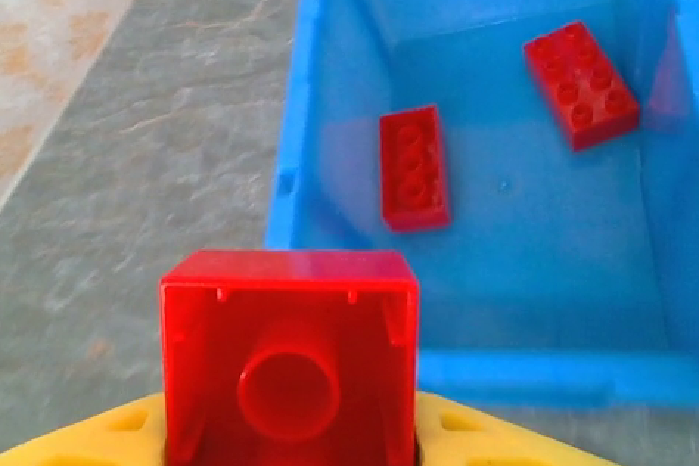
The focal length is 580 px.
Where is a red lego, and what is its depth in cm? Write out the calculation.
Position in the image: (289, 347)
Edges: (167, 407), (413, 407)
Size in pixels = 413 − 167 = 246 px
Real size ≈ 3.3 cm
Distance = focal length × real size / size in pixels = 580 × 3.3 / 246 = 7.8 cm
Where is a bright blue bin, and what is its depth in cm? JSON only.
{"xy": [595, 276], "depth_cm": 26.4}
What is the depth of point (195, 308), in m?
0.080
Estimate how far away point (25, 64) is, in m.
0.541
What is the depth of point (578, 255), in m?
0.271
